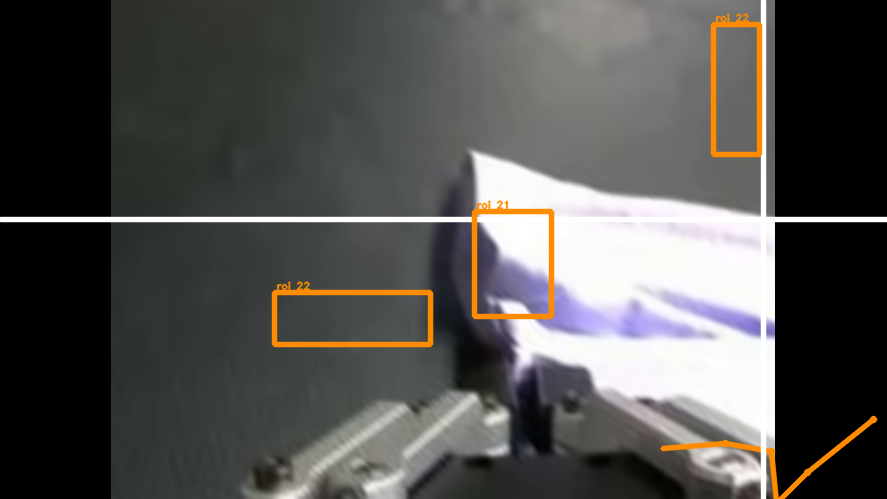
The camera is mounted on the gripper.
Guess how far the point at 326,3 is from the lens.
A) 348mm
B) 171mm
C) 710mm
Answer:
A
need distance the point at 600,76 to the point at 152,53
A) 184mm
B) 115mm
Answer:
A
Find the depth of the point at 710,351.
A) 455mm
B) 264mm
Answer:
B
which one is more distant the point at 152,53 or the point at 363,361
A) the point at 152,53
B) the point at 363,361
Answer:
A
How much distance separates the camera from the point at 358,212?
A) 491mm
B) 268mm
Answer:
B
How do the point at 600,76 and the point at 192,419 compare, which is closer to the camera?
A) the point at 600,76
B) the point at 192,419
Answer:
B
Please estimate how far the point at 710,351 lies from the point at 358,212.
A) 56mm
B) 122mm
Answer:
B
